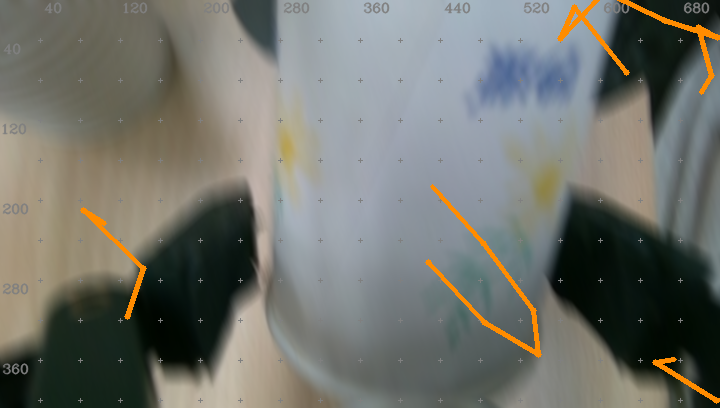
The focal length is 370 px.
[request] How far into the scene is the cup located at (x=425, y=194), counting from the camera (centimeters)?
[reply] around 5.1 cm
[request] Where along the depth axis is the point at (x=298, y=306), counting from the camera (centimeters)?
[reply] around 6.9 cm
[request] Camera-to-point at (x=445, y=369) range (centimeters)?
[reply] around 6.4 cm
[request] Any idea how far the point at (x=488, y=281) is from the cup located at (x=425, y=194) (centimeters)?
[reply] around 2.0 cm
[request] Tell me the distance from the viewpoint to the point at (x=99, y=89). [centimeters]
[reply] around 12.9 cm
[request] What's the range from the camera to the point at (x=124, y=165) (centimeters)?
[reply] around 15.0 cm
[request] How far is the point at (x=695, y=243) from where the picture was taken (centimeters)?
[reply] around 15.5 cm
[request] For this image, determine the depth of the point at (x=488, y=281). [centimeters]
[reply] around 6.0 cm
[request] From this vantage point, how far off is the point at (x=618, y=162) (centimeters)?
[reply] around 16.2 cm
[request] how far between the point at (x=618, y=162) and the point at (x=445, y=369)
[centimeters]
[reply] around 14.7 cm
